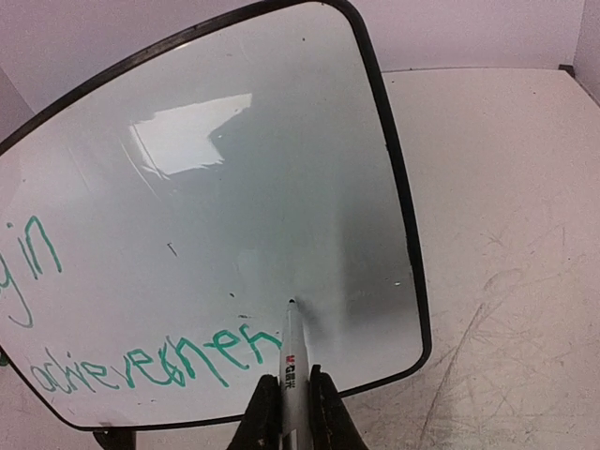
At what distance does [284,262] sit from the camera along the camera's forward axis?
14.9cm

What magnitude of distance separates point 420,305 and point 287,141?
109 mm

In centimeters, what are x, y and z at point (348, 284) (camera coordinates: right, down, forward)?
(2.7, 2.8, 15.5)

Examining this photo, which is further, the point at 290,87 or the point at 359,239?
the point at 359,239

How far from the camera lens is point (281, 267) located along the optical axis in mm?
150

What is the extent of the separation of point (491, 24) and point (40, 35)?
2.698 feet

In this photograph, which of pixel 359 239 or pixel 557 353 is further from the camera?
pixel 557 353

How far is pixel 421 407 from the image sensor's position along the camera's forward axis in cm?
18.2

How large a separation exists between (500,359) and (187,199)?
22.4 cm

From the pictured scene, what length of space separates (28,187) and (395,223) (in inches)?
7.35

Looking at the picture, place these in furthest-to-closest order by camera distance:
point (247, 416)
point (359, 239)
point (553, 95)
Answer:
point (553, 95) > point (359, 239) > point (247, 416)

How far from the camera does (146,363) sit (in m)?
0.17

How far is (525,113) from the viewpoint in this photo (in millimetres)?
316

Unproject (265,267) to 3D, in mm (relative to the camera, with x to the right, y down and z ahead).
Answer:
(-13, 19, 150)

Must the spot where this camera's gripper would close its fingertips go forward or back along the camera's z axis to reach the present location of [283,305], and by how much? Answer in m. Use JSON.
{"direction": "forward", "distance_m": 0.064}

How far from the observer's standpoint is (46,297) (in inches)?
5.99

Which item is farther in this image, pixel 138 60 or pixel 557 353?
pixel 557 353

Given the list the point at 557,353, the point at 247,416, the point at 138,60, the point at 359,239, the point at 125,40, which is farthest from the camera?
the point at 125,40

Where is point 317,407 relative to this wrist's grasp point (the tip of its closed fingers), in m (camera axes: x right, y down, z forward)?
(0.004, -0.005, -0.019)

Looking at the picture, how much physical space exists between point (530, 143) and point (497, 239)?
0.15m

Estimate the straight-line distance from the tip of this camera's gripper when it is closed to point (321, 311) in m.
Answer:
0.07

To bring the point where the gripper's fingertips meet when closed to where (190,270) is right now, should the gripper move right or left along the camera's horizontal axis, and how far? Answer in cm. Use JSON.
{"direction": "left", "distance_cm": 5.2}

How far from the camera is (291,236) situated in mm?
145

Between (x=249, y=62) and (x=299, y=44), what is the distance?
0.072ft

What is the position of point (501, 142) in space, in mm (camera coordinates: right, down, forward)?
(230, -94, 299)

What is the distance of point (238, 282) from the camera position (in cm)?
15.3

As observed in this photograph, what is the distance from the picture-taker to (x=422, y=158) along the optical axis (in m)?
0.31
